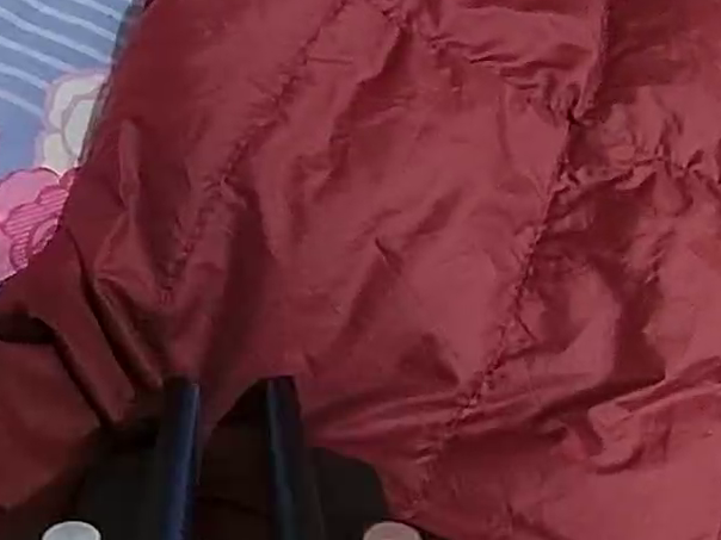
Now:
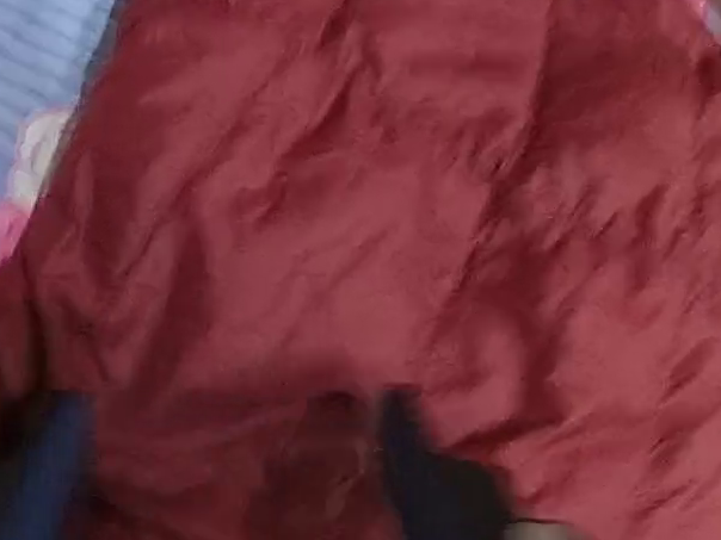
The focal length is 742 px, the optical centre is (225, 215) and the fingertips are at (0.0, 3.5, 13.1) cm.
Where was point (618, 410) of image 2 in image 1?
[715, 363]
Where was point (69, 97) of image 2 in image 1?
[102, 58]
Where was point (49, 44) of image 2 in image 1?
[76, 5]
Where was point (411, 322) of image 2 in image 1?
[493, 282]
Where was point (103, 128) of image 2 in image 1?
[142, 94]
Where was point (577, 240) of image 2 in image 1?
[661, 181]
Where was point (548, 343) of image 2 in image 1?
[639, 295]
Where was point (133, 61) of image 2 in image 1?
[170, 18]
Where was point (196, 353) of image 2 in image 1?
[264, 333]
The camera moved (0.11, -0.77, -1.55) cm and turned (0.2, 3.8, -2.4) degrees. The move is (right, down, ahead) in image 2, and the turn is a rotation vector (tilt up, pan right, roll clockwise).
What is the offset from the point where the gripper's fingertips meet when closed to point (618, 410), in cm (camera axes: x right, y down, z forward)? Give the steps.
Same point in image 1: (715, 363)
Lens distortion: too large to triangulate
Estimated depth ≈ 14.2 cm
Right of the camera ≈ 8.6 cm
Down from the camera ≈ 4.3 cm
From the fingertips = (right, down, depth) - fingertips = (8.6, 4.3, 14.2) - (0.0, 3.5, 13.1) = (8.6, 0.8, 1.1) cm
If I closed now, would that point be between the fingertips? no
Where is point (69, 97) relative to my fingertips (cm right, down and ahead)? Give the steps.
Same point in image 1: (102, 58)
Lens distortion: small
Without the rotation = (102, 58) rotated by (-0.2, -3.8, 2.4) degrees = (58, 53)
Shift in y = 53 - 97 = -44 px
Pixels from centre = 53 - 215 = -162 px
Depth = (focal length × move down - pixels from centre × move ahead) / shift = (742 × (-0.77) - (-162) × (-1.55)) / (-44) = (-571.34 - 251.1) / (-44) = -822.44 / (-44) = 18.7 cm
Right of the camera = (x - centre x) × depth / focal length = (69 - 225) × 18.7 / 742 = -3.9 cm
Down from the camera = (y - centre y) × depth / focal length = (97 - 215) × 18.7 / 742 = -3.0 cm
From the fingertips = (right, down, depth) - fingertips = (-3.9, -3.0, 18.7) - (0.0, 3.5, 13.1) = (-3.9, -6.5, 5.6) cm
If I closed now, would that point be between the fingertips? no
